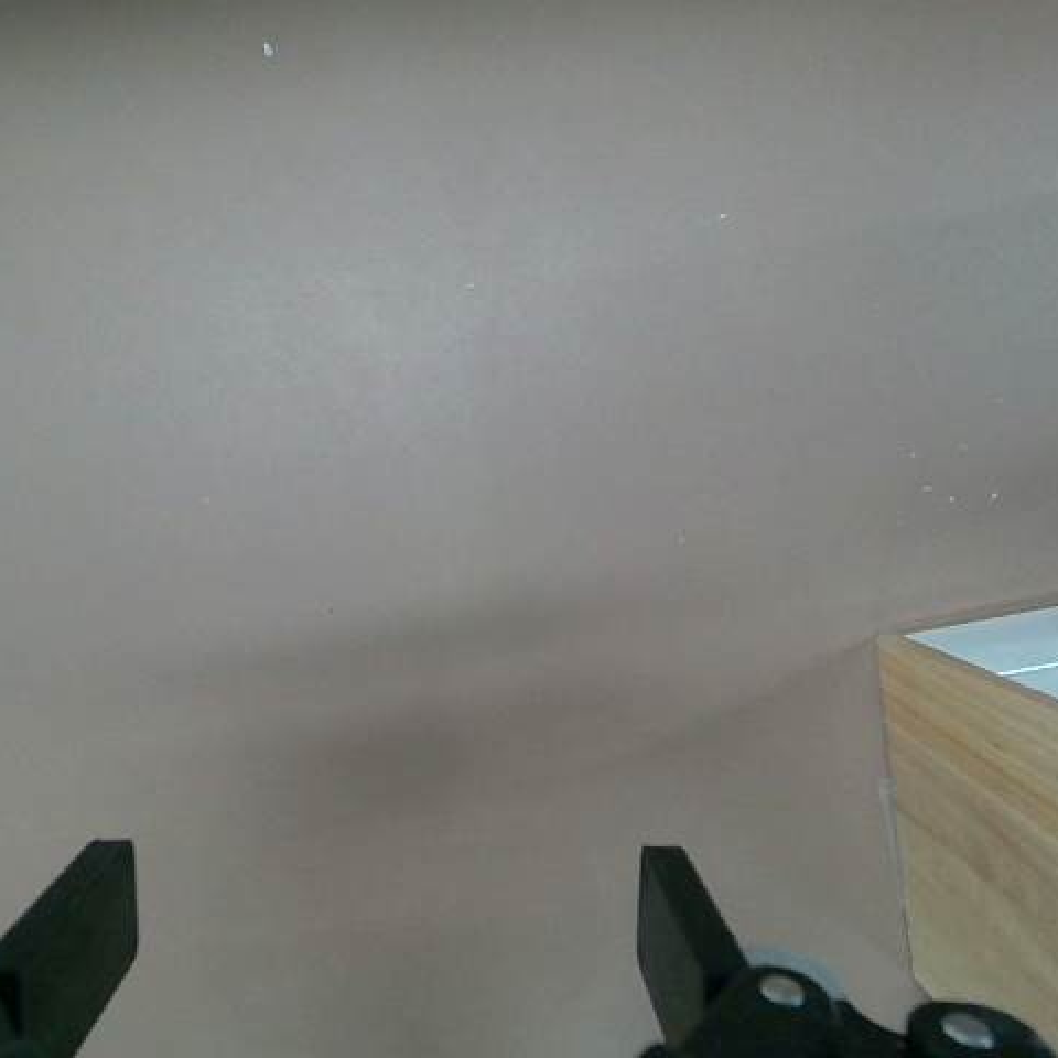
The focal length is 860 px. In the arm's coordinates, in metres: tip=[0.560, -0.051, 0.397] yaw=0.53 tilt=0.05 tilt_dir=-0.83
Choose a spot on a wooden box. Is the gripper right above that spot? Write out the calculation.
Wooden box: at (1015, 715)
Spot straight below the gripper: (424, 547)
Error right in the picture ≈ 0.317 m
Error up in the picture ≈ -0.079 m
Picture right, in the arm's axes = (cos(yaw), sin(yaw)) = (cos(0.53), sin(0.53)) = (0.863, 0.506)
Picture up, in the arm's axes = (-sin(yaw), cos(yaw)) = (-0.506, 0.863)
Move = error right × picture right + error up × picture up = 0.317 × (0.863, 0.506) + (-0.079) × (-0.506, 0.863) = (0.314, 0.092) m
Target = tip + move = (0.560, -0.051) + (0.314, 0.092) = (0.874, 0.041) m
Distance to move = √(0.314² + 0.092²) = 0.327 m
Lined up (within 0.02 m)? 0.327 ≥ 0.02, so no
